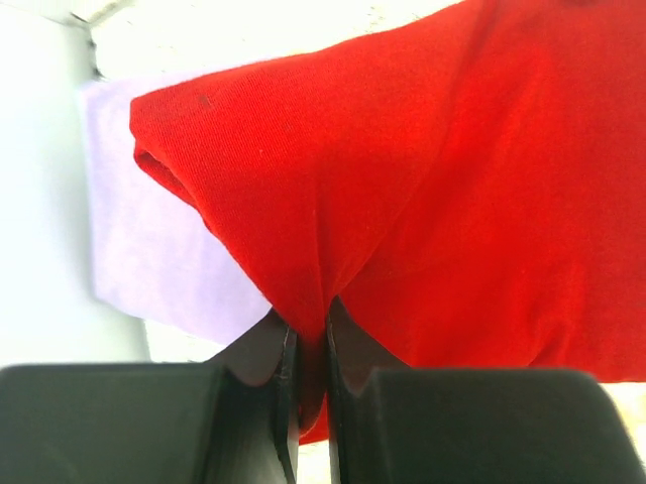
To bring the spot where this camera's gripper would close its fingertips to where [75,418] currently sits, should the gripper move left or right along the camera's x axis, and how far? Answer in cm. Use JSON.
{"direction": "left", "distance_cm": 1.7}

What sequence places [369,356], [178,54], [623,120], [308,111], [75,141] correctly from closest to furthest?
1. [369,356]
2. [308,111]
3. [623,120]
4. [178,54]
5. [75,141]

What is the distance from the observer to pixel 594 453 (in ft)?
0.093

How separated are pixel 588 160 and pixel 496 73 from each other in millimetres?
58

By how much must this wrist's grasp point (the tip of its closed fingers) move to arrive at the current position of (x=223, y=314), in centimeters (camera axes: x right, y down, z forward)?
(-7.5, 3.9, 18.0)

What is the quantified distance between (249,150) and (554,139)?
0.146 metres

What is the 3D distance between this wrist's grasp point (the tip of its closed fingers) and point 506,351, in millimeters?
104

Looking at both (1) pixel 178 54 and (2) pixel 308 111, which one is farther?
(1) pixel 178 54

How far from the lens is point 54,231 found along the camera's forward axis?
1.255ft

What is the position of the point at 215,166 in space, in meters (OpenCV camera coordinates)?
(-0.028, -0.022, 0.112)

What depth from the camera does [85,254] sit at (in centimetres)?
40.6

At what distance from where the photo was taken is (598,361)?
18.4 cm

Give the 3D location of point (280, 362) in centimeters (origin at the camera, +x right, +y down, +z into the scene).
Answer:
(-0.7, 2.4, 8.0)

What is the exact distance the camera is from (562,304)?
184 mm

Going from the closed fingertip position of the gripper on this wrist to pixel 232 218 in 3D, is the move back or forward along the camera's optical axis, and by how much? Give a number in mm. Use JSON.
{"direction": "back", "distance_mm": 36}

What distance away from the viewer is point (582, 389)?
0.102 feet

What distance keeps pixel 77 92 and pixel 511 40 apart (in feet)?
1.396

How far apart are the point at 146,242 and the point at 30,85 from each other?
0.199 m

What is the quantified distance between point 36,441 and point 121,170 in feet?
1.221

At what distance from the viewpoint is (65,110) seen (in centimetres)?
40.6

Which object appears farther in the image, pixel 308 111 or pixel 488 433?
pixel 308 111

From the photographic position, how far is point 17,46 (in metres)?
0.375

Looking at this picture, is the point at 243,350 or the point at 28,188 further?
the point at 28,188

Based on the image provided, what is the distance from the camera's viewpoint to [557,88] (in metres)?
0.177

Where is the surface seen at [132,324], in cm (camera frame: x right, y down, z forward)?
(-20.4, 8.8, 44.0)

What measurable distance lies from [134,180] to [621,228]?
1.150 ft

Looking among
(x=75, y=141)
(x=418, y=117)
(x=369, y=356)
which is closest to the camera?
(x=369, y=356)
